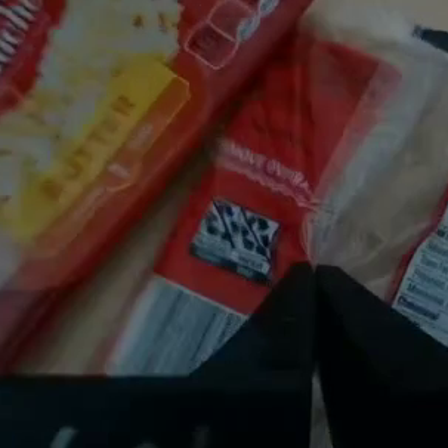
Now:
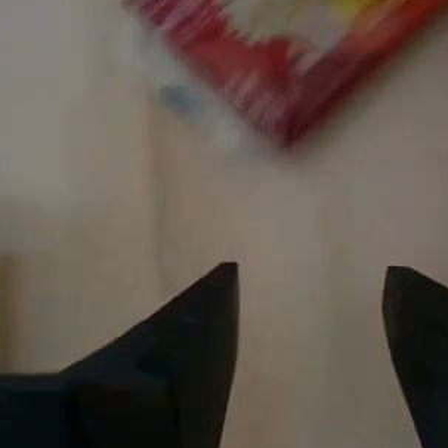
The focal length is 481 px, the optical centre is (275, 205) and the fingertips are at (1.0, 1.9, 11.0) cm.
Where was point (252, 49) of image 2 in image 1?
out of view
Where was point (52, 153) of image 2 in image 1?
out of view
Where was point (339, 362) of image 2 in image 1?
out of view
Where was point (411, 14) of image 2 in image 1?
[107, 227]
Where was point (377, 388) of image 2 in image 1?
out of view
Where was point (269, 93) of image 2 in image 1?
out of view
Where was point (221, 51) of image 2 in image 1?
out of view
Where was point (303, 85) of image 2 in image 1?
out of view
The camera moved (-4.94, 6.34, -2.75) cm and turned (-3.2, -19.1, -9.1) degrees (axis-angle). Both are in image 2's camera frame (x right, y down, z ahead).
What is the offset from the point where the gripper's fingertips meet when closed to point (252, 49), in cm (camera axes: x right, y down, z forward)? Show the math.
Same point in image 1: out of view, so can't triangulate
Depth by eye ~ 18.8 cm
Right of the camera = (x - centre x) * depth / focal length = (252 - 275) * 18.8 / 481 = -0.9 cm
Down from the camera = (y - centre y) * depth / focal length = (49 - 205) * 18.8 / 481 = -6.1 cm
Offset = (right, down, depth) - fingertips = (-0.9, -6.1, 18.8) - (1.0, 1.9, 11.0) = (-1.9, -8.0, 7.8) cm
Is that point where the fingertips would close? no
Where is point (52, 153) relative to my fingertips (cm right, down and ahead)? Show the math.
Same point in image 1: out of view, so can't triangulate
Depth by eye ~ 22.1 cm
Right of the camera = (x - centre x) * depth / focal length = (52 - 275) * 22.1 / 481 = -10.2 cm
Down from the camera = (y - centre y) * depth / focal length = (153 - 205) * 22.1 / 481 = -2.4 cm
Offset = (right, down, depth) - fingertips = (-10.2, -2.4, 22.1) - (1.0, 1.9, 11.0) = (-11.2, -4.3, 11.1) cm
Is that point where the fingertips would close? no
